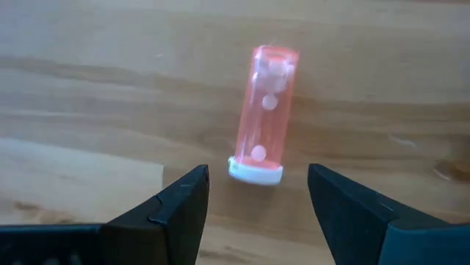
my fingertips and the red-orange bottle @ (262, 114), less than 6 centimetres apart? Yes
